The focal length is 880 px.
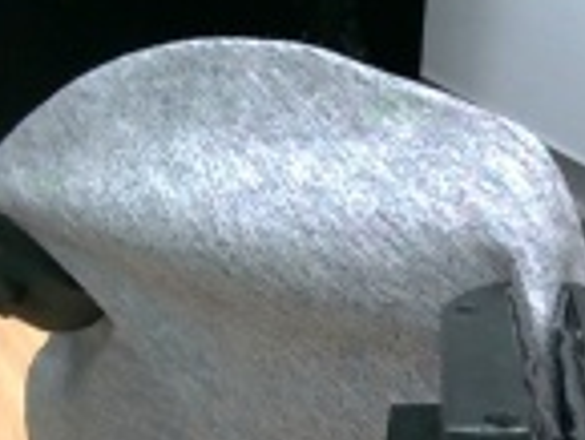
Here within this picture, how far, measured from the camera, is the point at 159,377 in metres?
0.20

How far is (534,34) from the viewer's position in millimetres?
1571

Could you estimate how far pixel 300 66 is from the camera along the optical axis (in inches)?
6.12

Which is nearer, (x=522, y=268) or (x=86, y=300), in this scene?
(x=522, y=268)

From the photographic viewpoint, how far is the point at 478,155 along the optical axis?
13.2cm

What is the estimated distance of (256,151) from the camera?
0.521ft

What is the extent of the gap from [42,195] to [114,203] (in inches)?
0.84

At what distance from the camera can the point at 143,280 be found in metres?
0.18

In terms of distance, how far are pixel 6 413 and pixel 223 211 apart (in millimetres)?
421

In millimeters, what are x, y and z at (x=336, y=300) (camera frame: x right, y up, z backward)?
(7, -13, -141)

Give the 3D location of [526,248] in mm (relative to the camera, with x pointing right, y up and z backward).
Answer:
(32, -4, -116)

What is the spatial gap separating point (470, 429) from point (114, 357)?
0.464 ft

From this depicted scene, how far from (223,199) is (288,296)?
0.02 m

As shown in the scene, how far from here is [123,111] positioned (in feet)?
0.58

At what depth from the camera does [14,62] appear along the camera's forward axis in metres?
1.48

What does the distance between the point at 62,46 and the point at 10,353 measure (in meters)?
1.01

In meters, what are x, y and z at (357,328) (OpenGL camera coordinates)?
(0.011, -0.018, -0.143)

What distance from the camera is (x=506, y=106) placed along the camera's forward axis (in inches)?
67.28

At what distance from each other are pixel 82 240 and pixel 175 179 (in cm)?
3.0
